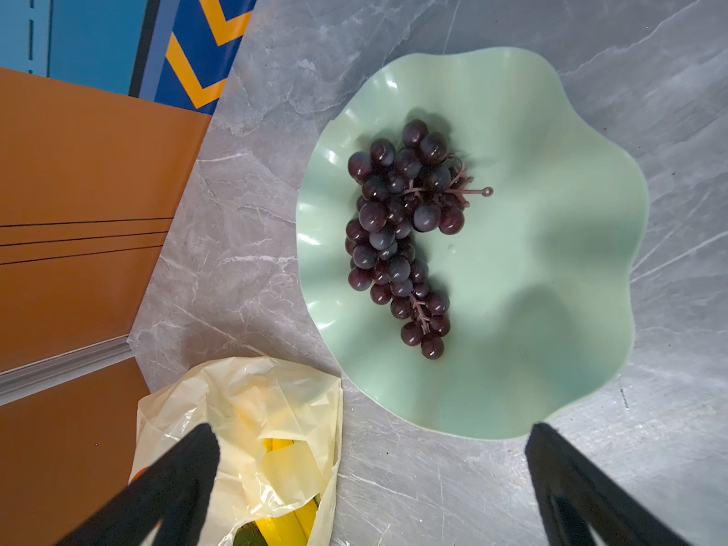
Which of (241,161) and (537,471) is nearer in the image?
(537,471)

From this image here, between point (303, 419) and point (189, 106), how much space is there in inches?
15.25

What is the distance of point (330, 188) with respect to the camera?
23.7cm

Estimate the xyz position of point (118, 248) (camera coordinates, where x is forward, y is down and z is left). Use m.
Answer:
(0.530, -0.039, 0.408)

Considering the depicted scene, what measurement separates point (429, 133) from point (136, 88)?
35.9 cm

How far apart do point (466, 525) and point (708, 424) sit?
0.206 meters

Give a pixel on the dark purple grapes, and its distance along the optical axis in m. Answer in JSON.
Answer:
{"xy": [399, 227], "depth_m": 0.222}

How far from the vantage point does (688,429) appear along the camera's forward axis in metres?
0.181

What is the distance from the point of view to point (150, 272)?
0.627 metres

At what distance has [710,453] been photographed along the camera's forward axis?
177 mm

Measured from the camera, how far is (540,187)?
0.642ft

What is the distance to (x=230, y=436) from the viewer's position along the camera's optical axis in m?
0.336

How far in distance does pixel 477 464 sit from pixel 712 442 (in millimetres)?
155

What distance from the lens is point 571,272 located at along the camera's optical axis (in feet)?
0.600

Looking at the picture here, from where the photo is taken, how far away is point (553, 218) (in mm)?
196

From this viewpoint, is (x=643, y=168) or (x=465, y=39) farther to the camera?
(x=465, y=39)

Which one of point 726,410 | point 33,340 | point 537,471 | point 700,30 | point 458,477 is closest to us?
point 537,471

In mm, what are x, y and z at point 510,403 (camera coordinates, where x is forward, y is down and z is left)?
(196, 79, -96)
